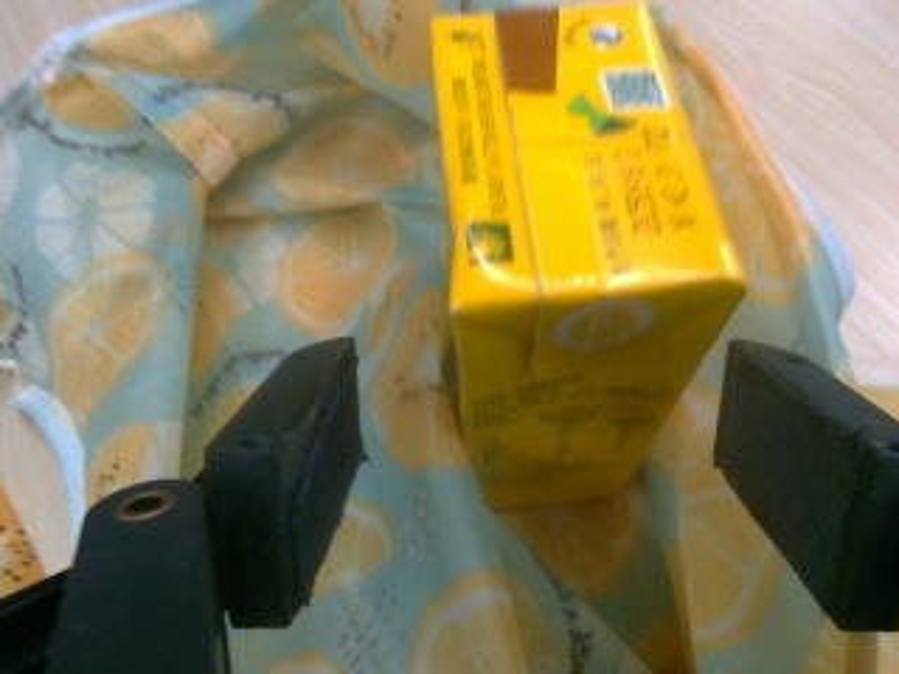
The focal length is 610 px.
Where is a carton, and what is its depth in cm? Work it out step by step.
Location: (596, 276)
Edge pixels: (454, 262), (732, 249)
Apparent size = sqrt((732 - 454)^2 + (262 - 249)^2) = 278 px
True size: about 3.9 cm
Depth = focal length * true size / apparent size = 610 * 3.9 / 278 = 8.6 cm
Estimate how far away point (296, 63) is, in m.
0.197
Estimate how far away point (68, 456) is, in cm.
16.4
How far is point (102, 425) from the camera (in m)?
0.152
